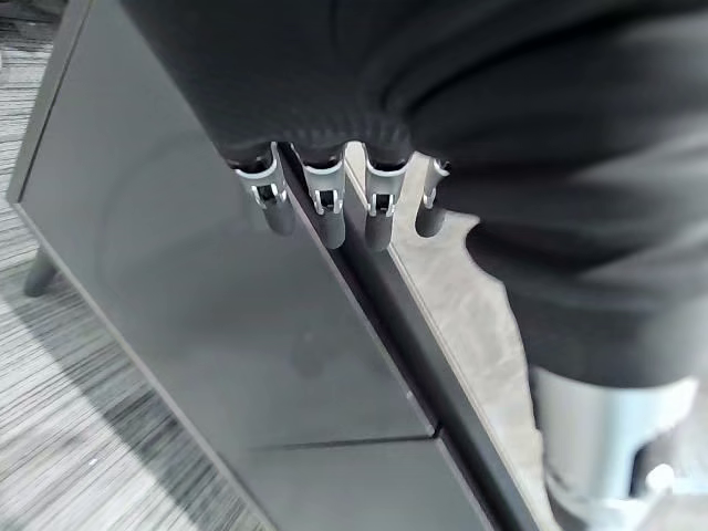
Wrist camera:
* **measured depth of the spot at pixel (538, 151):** 49 mm
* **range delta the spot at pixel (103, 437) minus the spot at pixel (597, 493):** 513 mm
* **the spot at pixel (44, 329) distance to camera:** 565 mm
